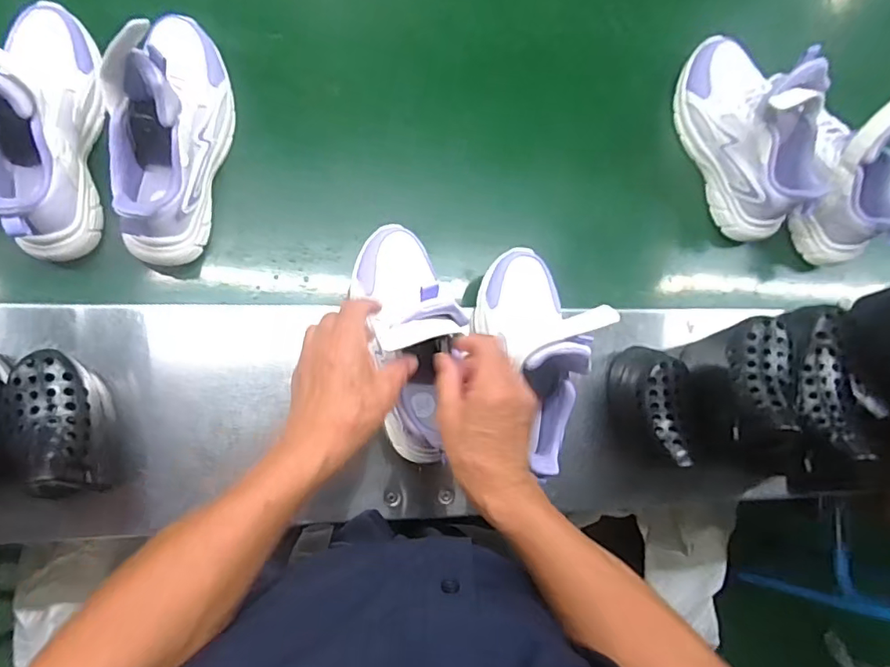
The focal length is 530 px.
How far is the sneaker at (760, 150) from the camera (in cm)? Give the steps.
Opposite edges: (732, 38), (732, 240)
Actual size across the line of sight ~ 23.3 cm
Size in pixels = 240 - 38 = 202 px
Depth = focal length * actual size / size in pixels = 530 * 23.3 / 202 = 61.1 cm
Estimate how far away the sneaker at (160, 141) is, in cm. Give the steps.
Opposite edges: (161, 17), (184, 266)
Actual size across the line of sight ~ 24.2 cm
Size in pixels = sqrt((184 - 161)**2 + (266 - 17)**2) = 250 px
Depth = focal length * actual size / size in pixels = 530 * 24.2 / 250 = 51.3 cm
